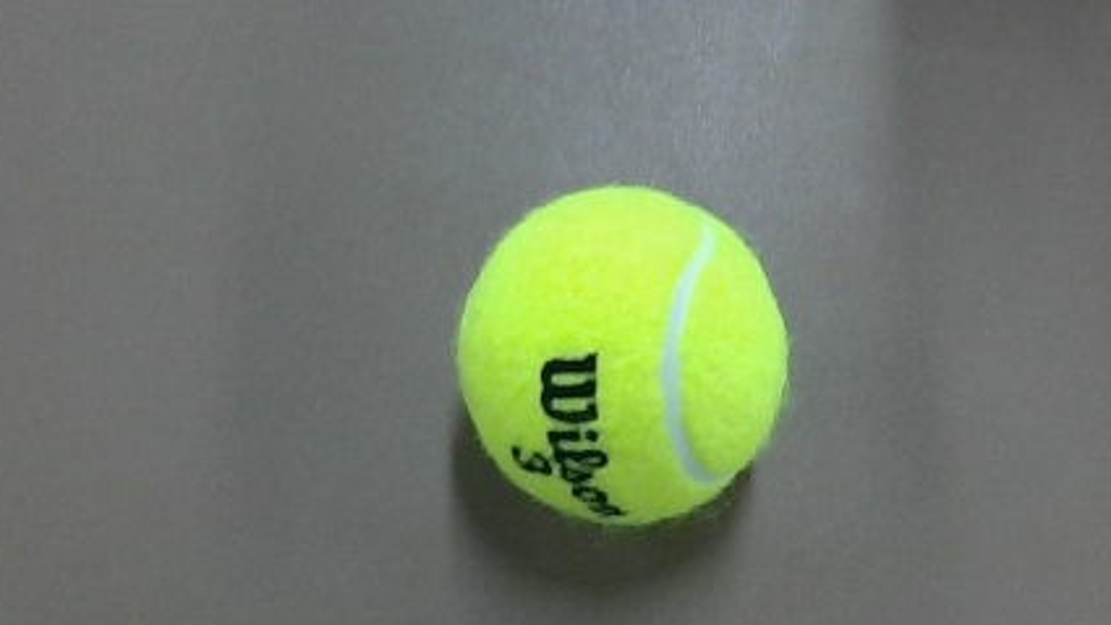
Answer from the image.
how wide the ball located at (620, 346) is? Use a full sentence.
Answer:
To fit around the ball located at (620, 346), the fingers should spread 65 mm.
